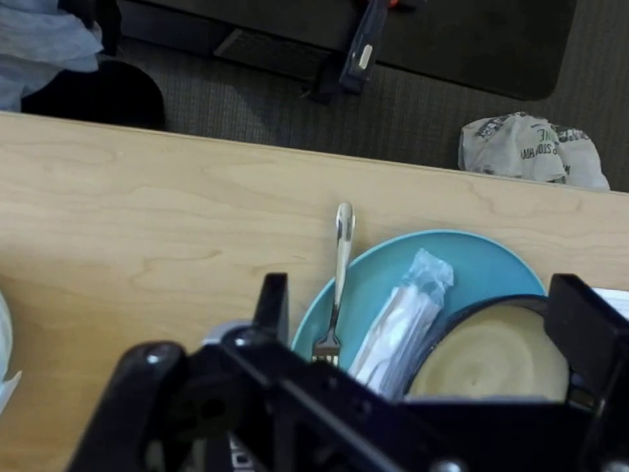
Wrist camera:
What's the front-to-back distance from the table @ (165,216) to the blue plate @ (479,258), relative to the camera? Approximately 6.2 cm
What's the front-to-back distance from the brown bowl @ (489,354) to the point at (431,134), relative to the camera? Approximately 91.7 cm
What's the front-to-back distance from the point at (285,305) to the point at (384,109), relative to the camera? Approximately 118.6 cm
Checking: how far is the point at (422,52) from my camera right now? Approximately 41.9 cm
How much distance lies between the blue plate @ (479,258) and the table @ (165,216), point to point? Approximately 27.4 cm
